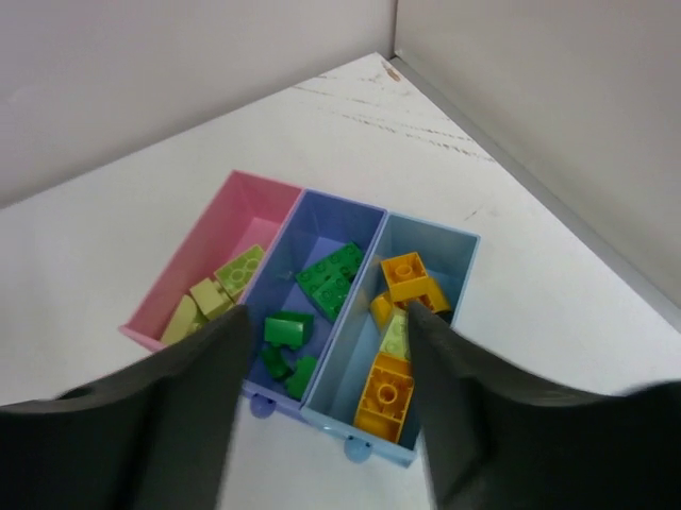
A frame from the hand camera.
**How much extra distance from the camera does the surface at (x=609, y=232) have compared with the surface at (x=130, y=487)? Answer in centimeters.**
32.9 cm

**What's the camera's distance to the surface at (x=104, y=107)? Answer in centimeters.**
46.9 cm

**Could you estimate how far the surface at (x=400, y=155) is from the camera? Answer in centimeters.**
46.7 cm

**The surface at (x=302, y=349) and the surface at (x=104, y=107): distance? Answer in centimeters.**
36.0 cm

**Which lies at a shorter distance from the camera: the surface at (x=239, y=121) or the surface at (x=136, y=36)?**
The surface at (x=136, y=36)

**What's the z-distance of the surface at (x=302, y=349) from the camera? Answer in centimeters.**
34.9 cm

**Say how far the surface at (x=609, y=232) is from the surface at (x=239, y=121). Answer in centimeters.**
42.6 cm

